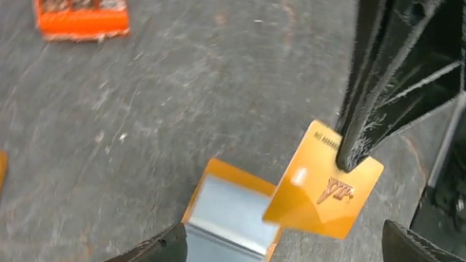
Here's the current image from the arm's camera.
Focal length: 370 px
> left/right distance from the fingertips to the tan plastic card near 317,199
(in cm) A rough figure will do. Leave out the unit. Count right as positive.
2
> How far to go forward till I'm level with the tan plastic card near 317,199? (in cm) A rough figure will do. Leave out the unit.
4
